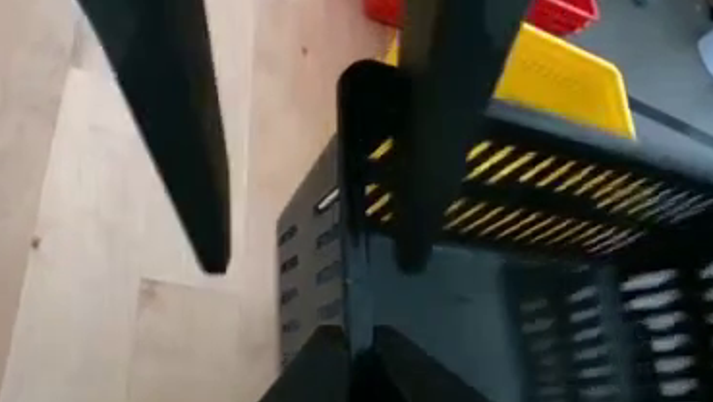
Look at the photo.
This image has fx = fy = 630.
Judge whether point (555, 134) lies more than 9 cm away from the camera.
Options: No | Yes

Yes

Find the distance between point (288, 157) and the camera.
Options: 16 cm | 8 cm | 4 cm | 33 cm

33 cm

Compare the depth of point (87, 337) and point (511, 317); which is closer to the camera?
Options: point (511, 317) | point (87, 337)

point (511, 317)

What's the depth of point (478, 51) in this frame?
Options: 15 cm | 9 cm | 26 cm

9 cm

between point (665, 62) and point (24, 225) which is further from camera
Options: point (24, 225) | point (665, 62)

point (665, 62)

